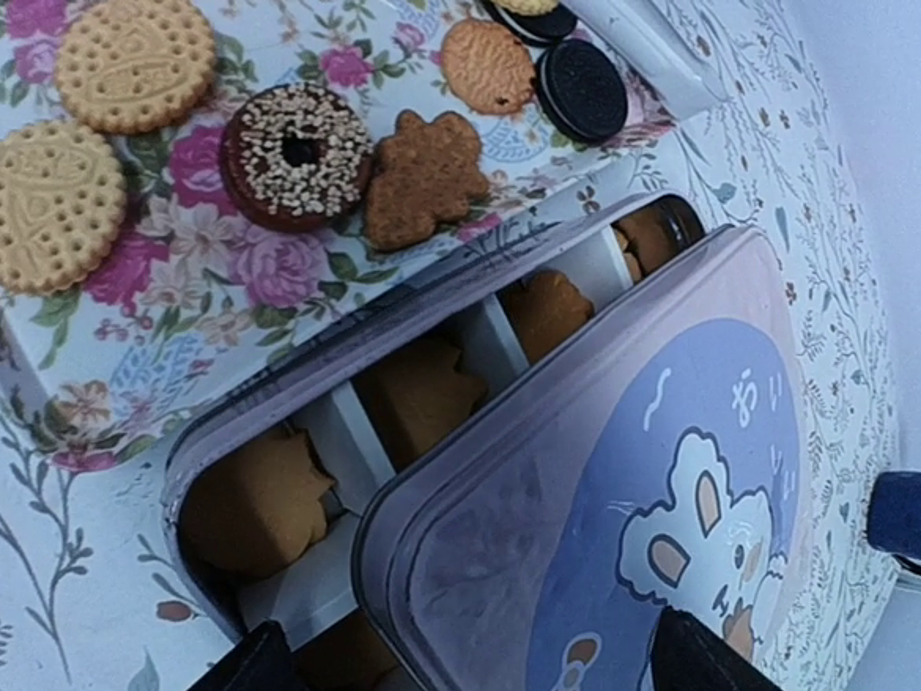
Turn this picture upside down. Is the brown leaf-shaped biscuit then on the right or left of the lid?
right
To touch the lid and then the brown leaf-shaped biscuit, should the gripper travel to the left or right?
left
